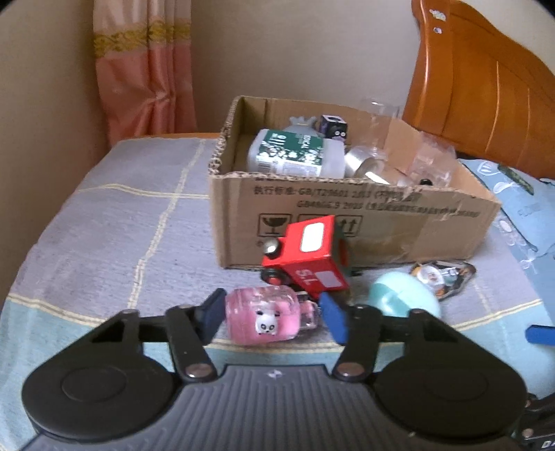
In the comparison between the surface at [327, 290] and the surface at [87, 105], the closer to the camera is the surface at [327, 290].
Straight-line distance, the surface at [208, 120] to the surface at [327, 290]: 85.5 cm.
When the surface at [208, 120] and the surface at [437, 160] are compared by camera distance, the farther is the surface at [208, 120].
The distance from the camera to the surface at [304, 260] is 12.7 cm.
